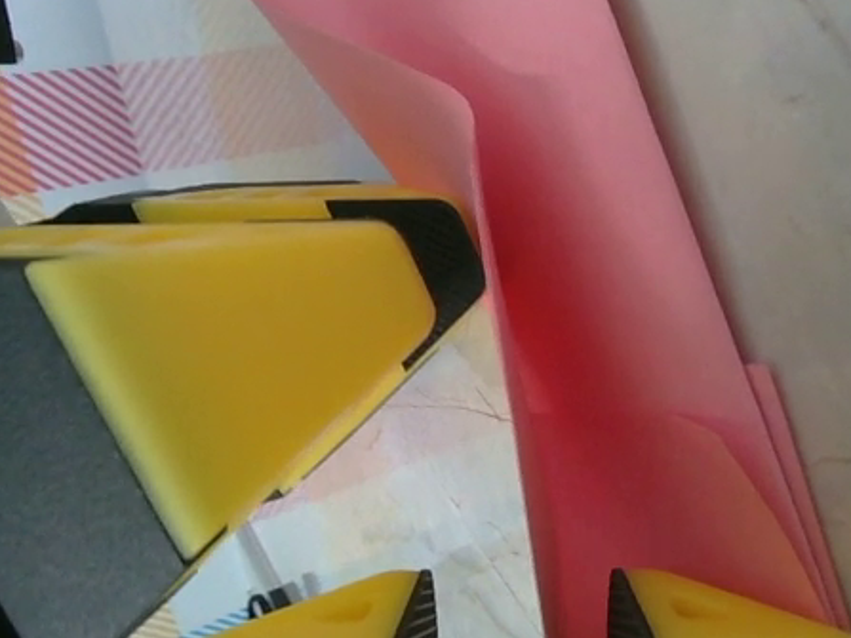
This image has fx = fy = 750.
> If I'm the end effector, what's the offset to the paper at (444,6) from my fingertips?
Left 1.1 centimeters, up 6.6 centimeters and forward 4.6 centimeters.
